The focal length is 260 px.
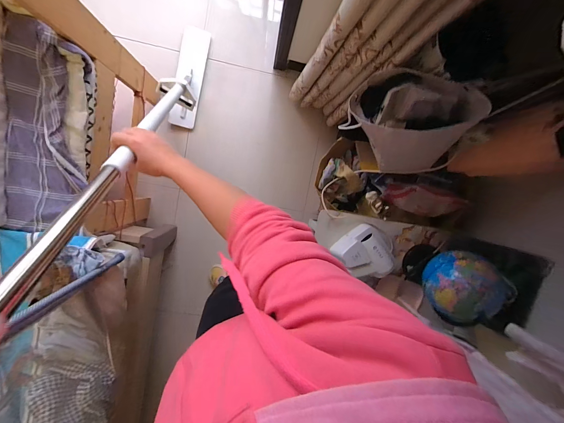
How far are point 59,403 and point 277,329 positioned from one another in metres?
0.737

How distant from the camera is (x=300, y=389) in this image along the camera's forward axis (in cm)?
17.4

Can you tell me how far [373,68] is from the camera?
2.427 ft

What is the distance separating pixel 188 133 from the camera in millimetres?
1207

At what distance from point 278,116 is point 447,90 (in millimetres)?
781

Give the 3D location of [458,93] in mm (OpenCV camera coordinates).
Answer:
(414, -278, 614)

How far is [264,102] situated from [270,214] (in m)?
1.069

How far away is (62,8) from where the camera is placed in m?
0.575

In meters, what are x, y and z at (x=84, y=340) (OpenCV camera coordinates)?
(-0.474, 0.309, 0.625)

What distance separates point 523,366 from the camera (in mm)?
568

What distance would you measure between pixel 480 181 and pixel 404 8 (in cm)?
79.1

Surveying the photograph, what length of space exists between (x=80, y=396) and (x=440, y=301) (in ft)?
3.115

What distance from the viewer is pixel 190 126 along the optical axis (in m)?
1.182

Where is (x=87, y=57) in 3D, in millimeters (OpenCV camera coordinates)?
(-500, -397, 669)

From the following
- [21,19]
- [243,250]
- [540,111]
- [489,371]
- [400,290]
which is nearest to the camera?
[243,250]

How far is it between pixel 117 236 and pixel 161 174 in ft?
2.107

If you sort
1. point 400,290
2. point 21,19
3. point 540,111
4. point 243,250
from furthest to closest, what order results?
point 400,290 → point 21,19 → point 540,111 → point 243,250

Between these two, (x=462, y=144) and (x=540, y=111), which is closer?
(x=540, y=111)

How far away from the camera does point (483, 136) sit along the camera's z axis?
26.16 inches

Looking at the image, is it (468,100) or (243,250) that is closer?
(243,250)

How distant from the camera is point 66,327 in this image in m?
0.599

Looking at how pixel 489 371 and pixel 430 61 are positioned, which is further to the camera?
pixel 430 61

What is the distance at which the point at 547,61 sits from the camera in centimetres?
48.0
